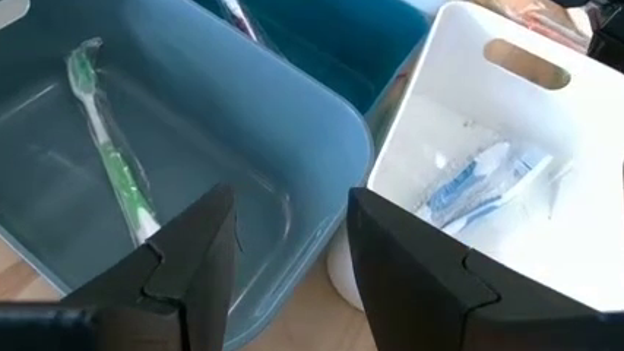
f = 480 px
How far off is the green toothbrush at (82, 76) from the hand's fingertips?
That's about 213 millimeters.
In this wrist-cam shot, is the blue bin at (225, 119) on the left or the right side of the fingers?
That's left.
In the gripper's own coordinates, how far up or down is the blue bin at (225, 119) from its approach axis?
Shift 32 millimeters down.
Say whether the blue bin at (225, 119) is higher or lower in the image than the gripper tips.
In the image, the blue bin at (225, 119) appears higher than the gripper tips.
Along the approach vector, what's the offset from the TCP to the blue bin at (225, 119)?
The blue bin at (225, 119) is 168 millimeters ahead.
